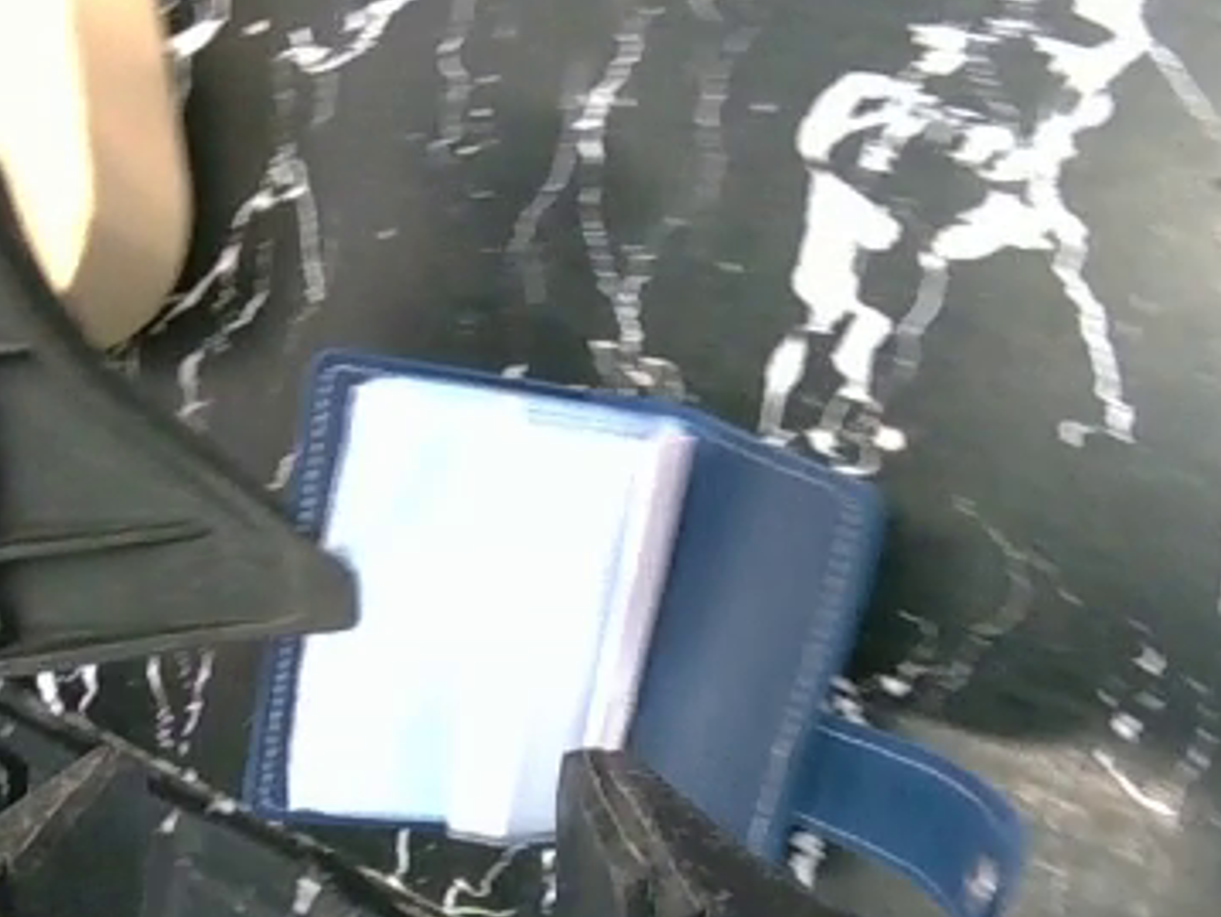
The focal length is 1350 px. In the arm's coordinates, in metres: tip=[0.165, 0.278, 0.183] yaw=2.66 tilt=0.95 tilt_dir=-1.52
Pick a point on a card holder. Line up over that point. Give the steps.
Card holder: pixel (779, 536)
Spot straight below the gripper: (745, 656)
Gap right in the image ≈ 0.005 m
Gap up in the image ≈ 0.022 m
Image right, in the arm's axes = (cos(yaw), sin(yaw)) = (cos(2.66), sin(2.66)) = (-0.886, 0.463)
Image up, in the arm's axes = (-sin(yaw), cos(yaw)) = (-0.463, -0.886)
Move = gap right × image right + gap up × image up = 0.005 × (-0.886, 0.463) + 0.022 × (-0.463, -0.886) = (-0.015, -0.017) m
Target = tip + move = (0.165, 0.278) + (-0.015, -0.017) = (0.150, 0.261) m
Distance to move = √((-0.015)² + (-0.017)²) = 0.023 m
Lined up to begin with (within 0.02 m)? 0.023 ≥ 0.02, so no
